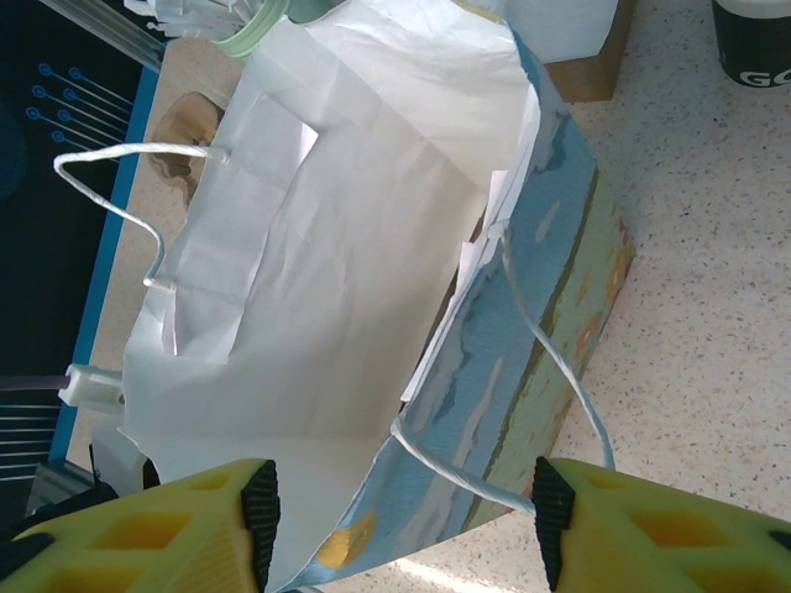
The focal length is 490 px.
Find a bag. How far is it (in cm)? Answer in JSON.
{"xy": [383, 122], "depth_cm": 27.9}
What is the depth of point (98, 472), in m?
0.305
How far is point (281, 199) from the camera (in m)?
0.256
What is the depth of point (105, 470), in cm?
30.0
